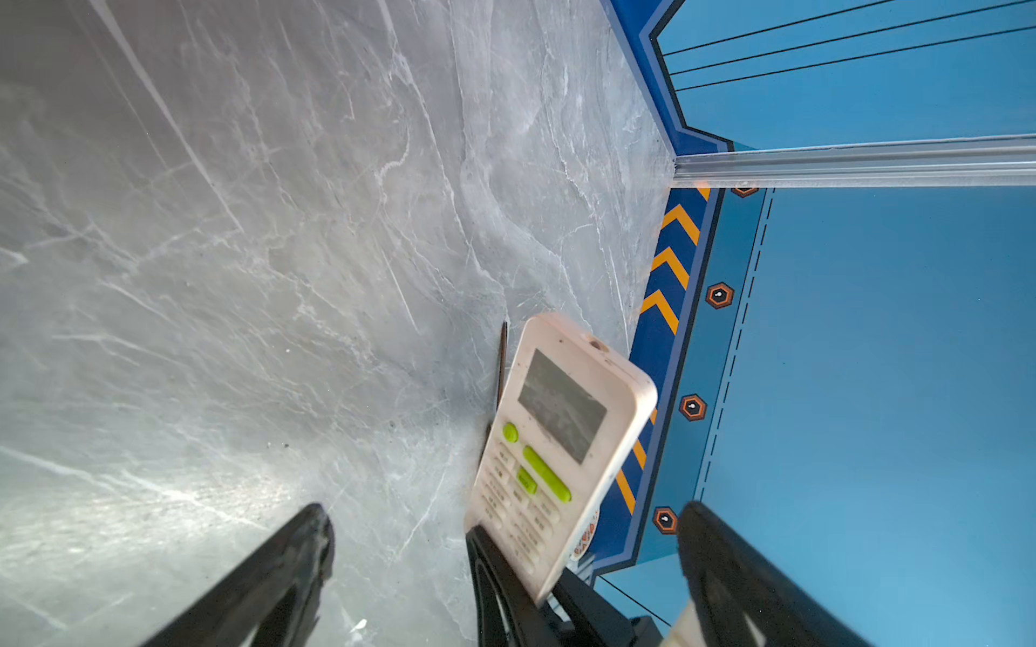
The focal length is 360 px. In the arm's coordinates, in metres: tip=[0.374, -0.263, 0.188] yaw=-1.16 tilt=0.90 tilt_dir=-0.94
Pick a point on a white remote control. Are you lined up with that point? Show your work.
White remote control: at (577, 403)
Going straight down, the gripper lands at: (255, 356)
Gap right in the image ≈ 0.050 m
Gap up in the image ≈ 0.010 m, ignoring height (the point only appears below the landing spot because of the viewpoint)
Image right, in the arm's axes = (cos(yaw), sin(yaw)) = (cos(-1.16), sin(-1.16)) = (0.399, -0.917)
Image up, in the arm's axes = (-sin(yaw), cos(yaw)) = (0.917, 0.399)
Move = gap right × image right + gap up × image up = 0.050 × (0.399, -0.917) + 0.010 × (0.917, 0.399) = (0.029, -0.042) m
Goal = tip + move = (0.374, -0.263) + (0.029, -0.042) = (0.403, -0.305) m
Length of the move = √(0.029² + (-0.042)²) = 0.051 m
Lined up (within 0.02 m)? 0.051 ≥ 0.02, so no
